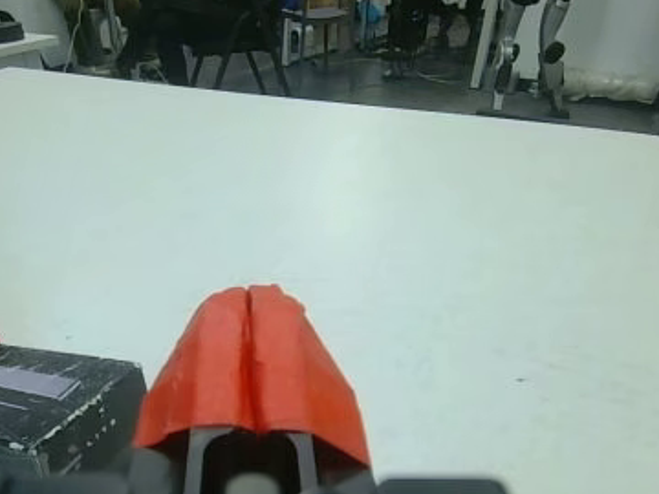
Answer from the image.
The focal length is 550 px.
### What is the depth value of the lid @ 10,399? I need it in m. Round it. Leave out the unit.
0.17

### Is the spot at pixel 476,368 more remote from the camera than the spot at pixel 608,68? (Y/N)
N

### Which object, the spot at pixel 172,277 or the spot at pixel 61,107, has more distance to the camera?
spot at pixel 61,107

